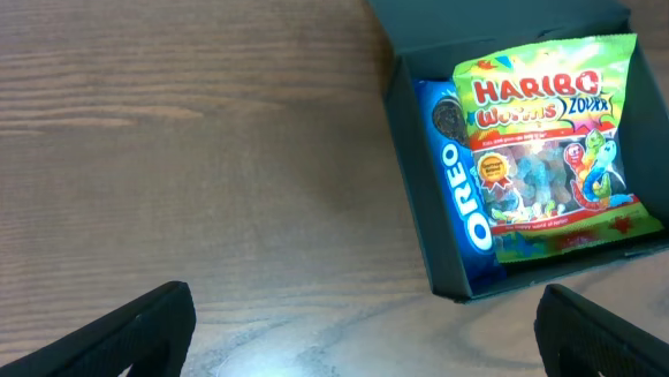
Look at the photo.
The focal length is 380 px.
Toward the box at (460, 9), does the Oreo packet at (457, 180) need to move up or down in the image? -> Up.
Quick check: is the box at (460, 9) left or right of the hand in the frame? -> Right.
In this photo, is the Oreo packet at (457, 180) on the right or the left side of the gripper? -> Right.
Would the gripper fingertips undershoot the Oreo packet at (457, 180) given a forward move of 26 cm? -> No.
